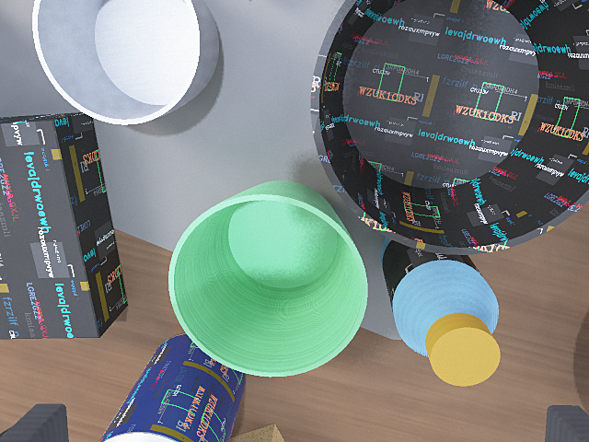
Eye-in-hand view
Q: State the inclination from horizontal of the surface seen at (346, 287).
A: About 81 deg
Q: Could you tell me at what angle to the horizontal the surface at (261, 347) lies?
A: About 82 deg
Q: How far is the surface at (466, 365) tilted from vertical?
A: About 90 deg
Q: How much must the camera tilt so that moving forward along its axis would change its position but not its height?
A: About 71 deg
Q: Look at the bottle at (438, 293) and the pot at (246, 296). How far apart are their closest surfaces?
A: About 1.5 cm
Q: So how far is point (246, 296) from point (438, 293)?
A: About 13.6 cm
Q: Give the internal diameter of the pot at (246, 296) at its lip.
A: About 9.9 cm
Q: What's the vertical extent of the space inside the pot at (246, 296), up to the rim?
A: About 8.1 cm
